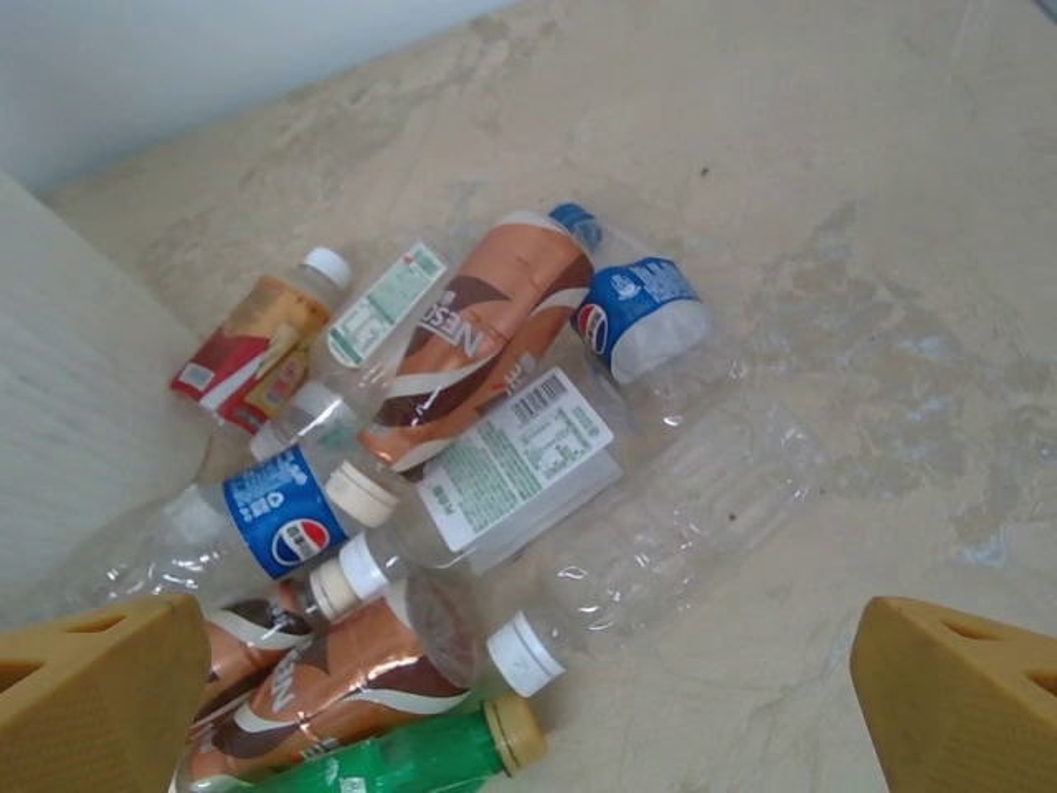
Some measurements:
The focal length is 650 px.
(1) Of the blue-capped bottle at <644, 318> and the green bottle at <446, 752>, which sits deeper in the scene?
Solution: The blue-capped bottle, I'd say.
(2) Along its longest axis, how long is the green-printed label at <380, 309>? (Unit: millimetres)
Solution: Estimated 78 mm.
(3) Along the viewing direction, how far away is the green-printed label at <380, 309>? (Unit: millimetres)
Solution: 349 mm, roughly.
